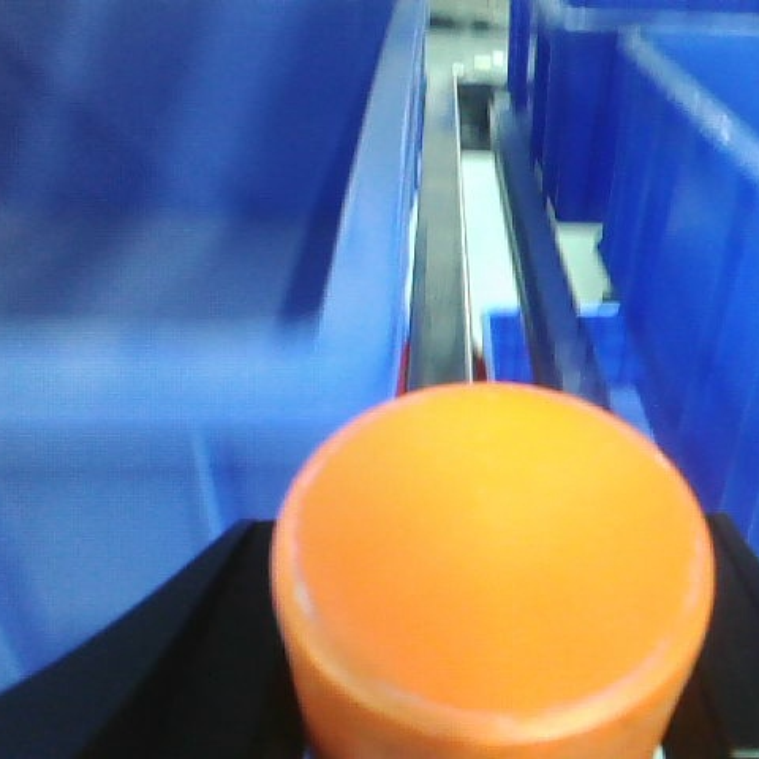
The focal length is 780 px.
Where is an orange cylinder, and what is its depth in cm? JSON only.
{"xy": [492, 554], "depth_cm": 7.7}
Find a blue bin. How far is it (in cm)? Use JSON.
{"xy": [200, 162], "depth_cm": 55.3}
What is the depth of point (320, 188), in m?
0.57
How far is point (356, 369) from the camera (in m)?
0.16
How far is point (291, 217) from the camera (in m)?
0.57
